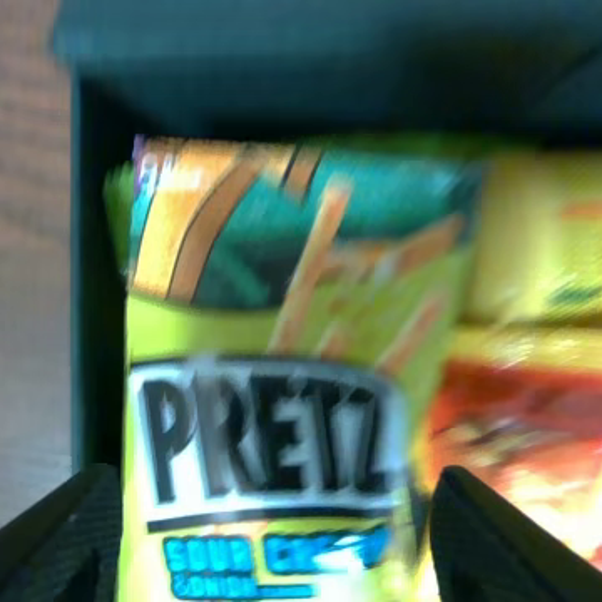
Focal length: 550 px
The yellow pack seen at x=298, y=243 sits 124 millimetres from the camera.
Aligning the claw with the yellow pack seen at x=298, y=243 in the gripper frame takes 7 millimetres to the right and 30 millimetres up.
